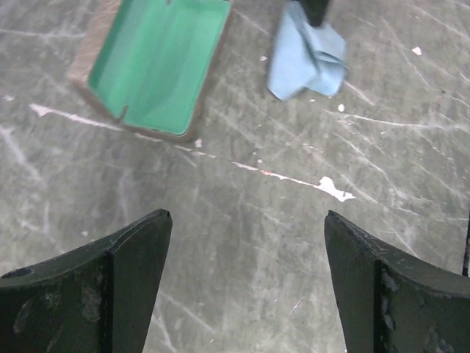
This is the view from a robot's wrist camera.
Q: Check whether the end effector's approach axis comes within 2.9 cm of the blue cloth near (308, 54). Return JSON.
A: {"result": false}
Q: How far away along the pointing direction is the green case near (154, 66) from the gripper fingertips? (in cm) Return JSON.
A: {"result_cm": 21.0}
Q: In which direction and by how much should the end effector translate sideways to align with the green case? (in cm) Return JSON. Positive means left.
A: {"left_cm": 10.3}
